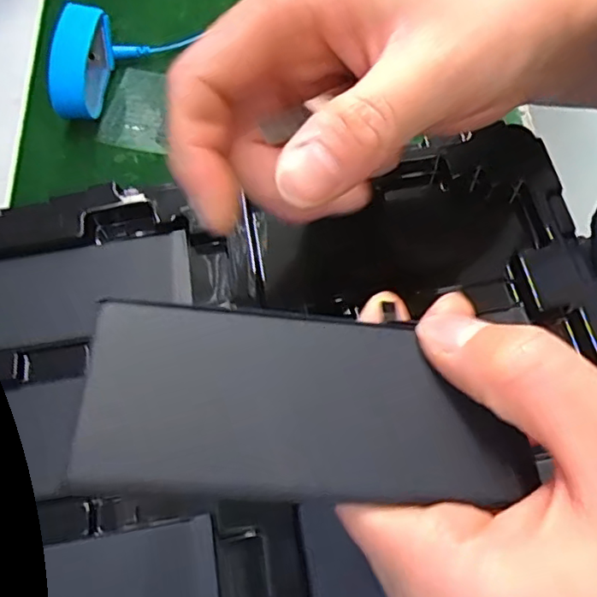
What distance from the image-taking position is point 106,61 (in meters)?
0.342

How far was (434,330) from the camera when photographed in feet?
0.446

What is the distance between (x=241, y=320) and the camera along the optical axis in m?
0.134

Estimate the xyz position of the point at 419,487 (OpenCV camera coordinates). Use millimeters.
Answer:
(26, 40, 120)

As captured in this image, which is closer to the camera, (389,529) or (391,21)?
(389,529)

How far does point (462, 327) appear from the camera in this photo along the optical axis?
13.4 centimetres

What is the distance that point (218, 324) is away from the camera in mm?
133

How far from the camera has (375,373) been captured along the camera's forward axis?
0.136 meters

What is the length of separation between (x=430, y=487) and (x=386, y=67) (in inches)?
4.16

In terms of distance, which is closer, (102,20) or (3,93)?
(102,20)

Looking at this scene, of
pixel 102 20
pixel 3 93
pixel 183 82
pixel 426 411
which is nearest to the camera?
pixel 426 411

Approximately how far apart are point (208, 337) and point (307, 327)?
0.94 inches

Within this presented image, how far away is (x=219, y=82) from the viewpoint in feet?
0.512

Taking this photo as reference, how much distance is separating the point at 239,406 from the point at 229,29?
103 millimetres

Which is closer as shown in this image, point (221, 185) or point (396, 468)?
point (396, 468)

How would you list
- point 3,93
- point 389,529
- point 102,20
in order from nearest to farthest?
point 389,529 < point 102,20 < point 3,93

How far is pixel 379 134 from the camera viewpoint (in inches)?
5.56

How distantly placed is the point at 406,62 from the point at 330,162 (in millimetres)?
35

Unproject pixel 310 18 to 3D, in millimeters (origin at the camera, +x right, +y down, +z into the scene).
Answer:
(3, -75, 152)

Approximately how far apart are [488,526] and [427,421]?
0.027 m

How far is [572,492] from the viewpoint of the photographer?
11.2 cm

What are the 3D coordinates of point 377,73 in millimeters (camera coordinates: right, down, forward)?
(21, -59, 149)

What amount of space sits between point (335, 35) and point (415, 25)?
21 mm
